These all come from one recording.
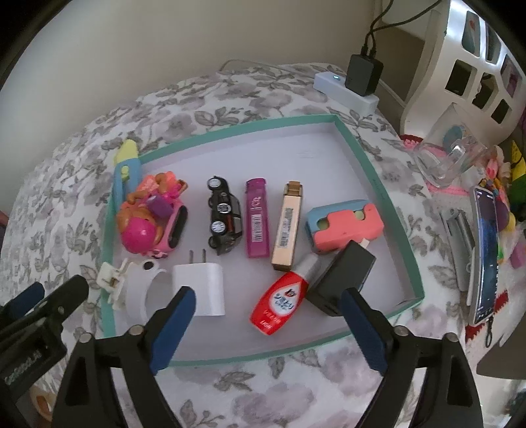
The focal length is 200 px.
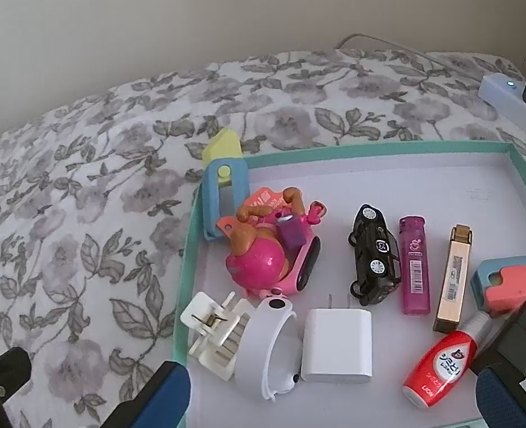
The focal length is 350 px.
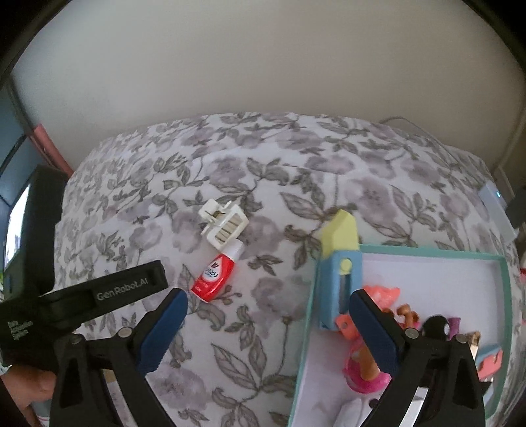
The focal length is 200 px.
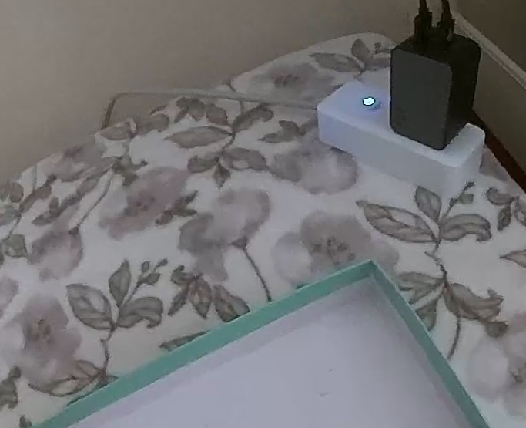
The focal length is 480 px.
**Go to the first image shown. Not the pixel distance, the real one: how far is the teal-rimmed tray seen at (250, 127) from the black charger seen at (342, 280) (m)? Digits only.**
0.193

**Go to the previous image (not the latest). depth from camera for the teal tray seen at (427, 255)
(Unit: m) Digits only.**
0.165

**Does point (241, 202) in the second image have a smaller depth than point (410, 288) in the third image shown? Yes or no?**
No.

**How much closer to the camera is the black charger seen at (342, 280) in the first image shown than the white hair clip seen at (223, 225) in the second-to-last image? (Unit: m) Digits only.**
0.078

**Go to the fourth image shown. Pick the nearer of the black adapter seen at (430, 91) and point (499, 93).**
black adapter seen at (430, 91)

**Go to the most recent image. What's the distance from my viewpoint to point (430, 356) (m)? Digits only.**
0.210

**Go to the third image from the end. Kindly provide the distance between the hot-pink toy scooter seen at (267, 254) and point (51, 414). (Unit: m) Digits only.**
0.241

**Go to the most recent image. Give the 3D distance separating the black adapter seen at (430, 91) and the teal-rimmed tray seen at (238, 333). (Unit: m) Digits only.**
0.172

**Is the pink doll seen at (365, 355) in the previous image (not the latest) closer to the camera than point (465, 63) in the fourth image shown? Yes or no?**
Yes.

